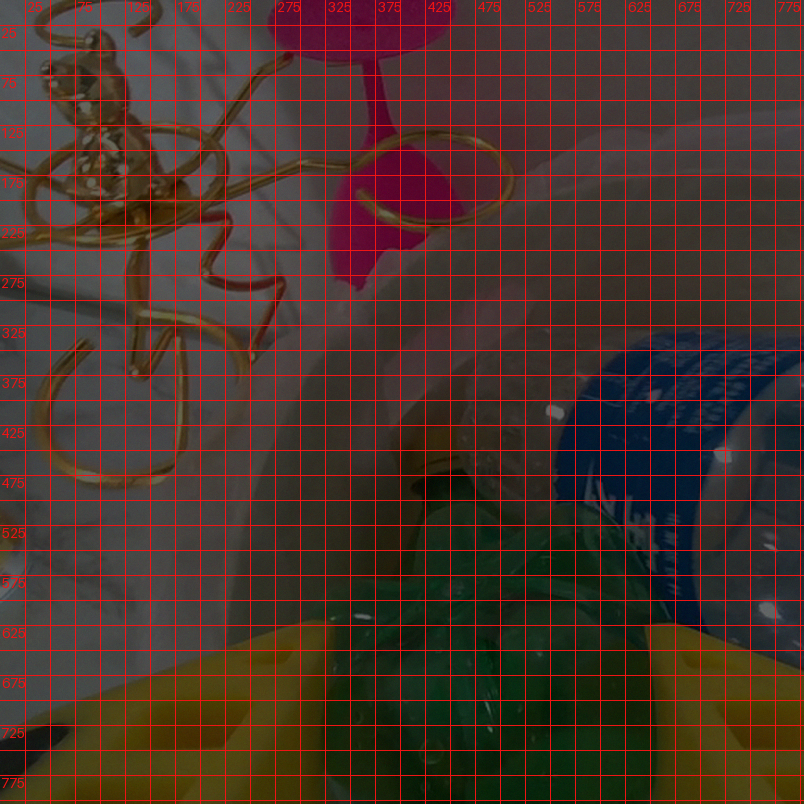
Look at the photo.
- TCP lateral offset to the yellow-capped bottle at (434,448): left 0.017 m
